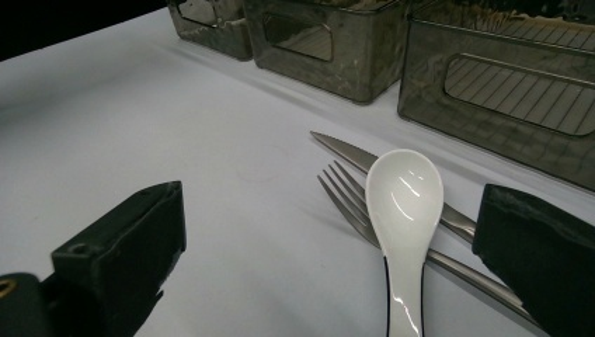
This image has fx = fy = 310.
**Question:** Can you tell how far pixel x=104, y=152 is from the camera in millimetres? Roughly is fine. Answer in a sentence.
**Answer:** The distance from the camera to pixel x=104, y=152 is 259 mm.

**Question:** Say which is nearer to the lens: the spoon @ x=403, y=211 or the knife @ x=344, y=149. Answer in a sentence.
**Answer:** Checking the spoon @ x=403, y=211 against the knife @ x=344, y=149, the one with less depth is the spoon.

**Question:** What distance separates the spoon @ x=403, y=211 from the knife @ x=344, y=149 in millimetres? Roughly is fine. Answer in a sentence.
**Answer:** The estimated distance from the knife @ x=344, y=149 to the spoon @ x=403, y=211 is 72 mm.

